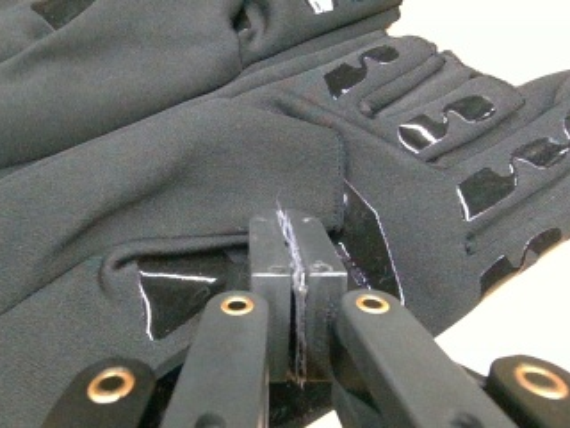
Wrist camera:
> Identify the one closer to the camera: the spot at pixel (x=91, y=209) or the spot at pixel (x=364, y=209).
the spot at pixel (x=91, y=209)
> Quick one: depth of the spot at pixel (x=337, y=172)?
15.6 cm
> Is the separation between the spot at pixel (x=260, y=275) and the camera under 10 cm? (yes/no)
yes
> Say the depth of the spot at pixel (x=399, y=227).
14.5 cm
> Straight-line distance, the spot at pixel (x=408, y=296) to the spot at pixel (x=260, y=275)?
7.7 cm
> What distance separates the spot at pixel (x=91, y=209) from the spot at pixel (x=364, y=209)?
9.7 cm
